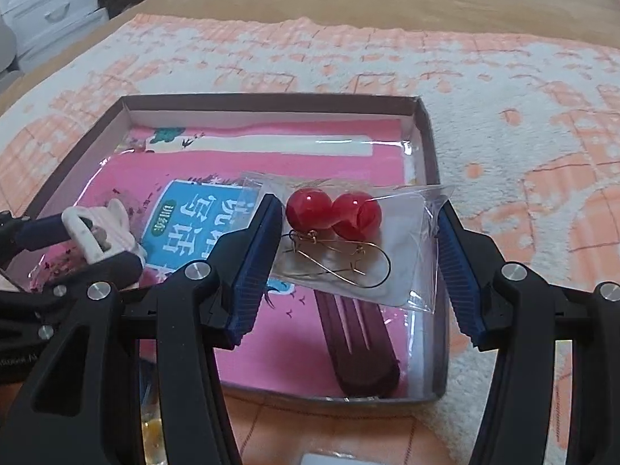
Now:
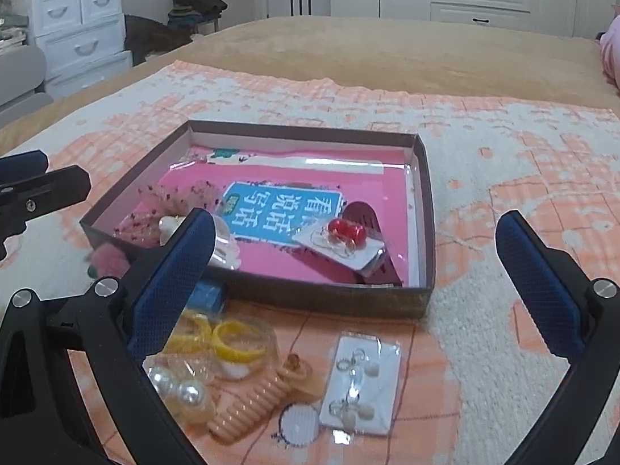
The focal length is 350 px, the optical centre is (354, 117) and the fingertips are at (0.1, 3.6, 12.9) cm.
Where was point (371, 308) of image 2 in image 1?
[349, 409]
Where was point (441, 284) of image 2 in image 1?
[456, 350]
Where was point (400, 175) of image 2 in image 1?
[397, 158]
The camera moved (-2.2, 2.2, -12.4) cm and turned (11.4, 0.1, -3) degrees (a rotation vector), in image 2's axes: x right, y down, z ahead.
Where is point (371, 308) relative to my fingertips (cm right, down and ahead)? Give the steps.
In image 1: (349, 409)
Lens distortion: too large to triangulate
Depth by eye ~ 21.4 cm
Right of the camera ~ 1.1 cm
Down from the camera ~ 13.1 cm
Offset = (right, down, depth) - fingertips = (1.1, 13.1, 21.4) - (0.1, 3.6, 12.9) = (1.0, 9.5, 8.5) cm
Would the fingertips close on that exact spot? no
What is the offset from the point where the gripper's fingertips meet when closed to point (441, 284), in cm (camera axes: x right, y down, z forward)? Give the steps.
In image 1: (456, 350)
Lens distortion: too large to triangulate
Depth by eye ~ 24.5 cm
Right of the camera ~ 6.8 cm
Down from the camera ~ 13.0 cm
Offset = (right, down, depth) - fingertips = (6.8, 13.0, 24.5) - (0.1, 3.6, 12.9) = (6.7, 9.4, 11.6) cm
Would the fingertips close on that exact spot? no
